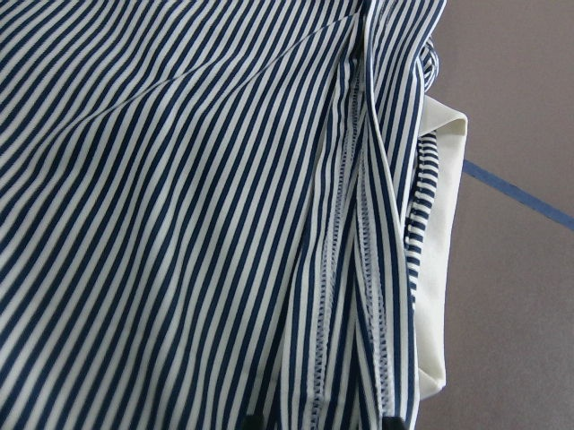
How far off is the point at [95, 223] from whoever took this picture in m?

0.181

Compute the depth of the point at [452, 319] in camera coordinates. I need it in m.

0.216

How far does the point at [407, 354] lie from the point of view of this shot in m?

0.158

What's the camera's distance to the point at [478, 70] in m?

0.307

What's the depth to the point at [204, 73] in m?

0.224

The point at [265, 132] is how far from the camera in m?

0.213

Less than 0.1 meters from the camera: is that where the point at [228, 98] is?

no

